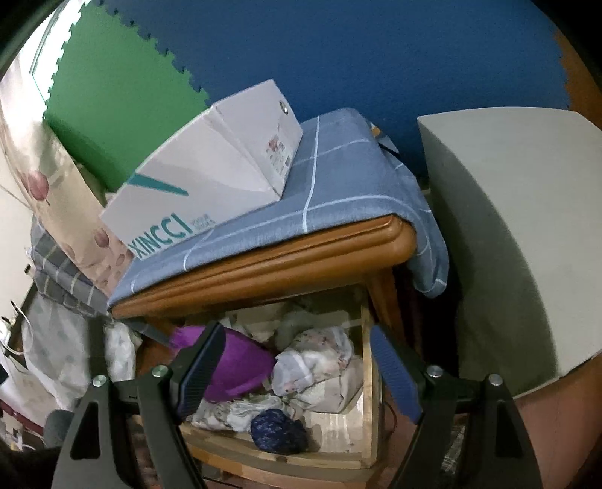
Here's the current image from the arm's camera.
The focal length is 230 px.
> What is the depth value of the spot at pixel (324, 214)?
16 cm
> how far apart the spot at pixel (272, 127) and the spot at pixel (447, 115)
29 cm
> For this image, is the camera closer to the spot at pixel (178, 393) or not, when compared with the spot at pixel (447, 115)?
Yes
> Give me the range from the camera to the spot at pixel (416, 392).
6 cm
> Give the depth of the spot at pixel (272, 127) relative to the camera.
25 cm
